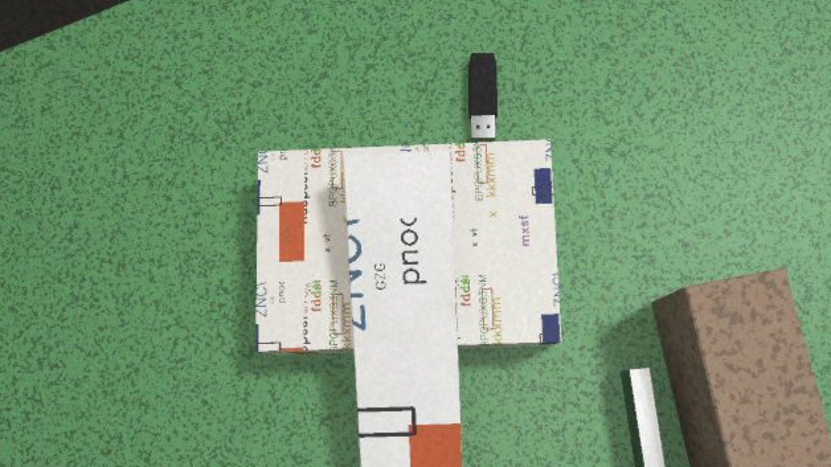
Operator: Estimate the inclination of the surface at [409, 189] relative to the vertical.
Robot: 74 deg
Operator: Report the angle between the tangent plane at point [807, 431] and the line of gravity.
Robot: 90 deg
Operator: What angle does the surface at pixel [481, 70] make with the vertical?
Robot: 90 deg
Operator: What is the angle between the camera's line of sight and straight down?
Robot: 14 deg
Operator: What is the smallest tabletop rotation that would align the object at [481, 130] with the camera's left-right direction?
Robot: 90 deg
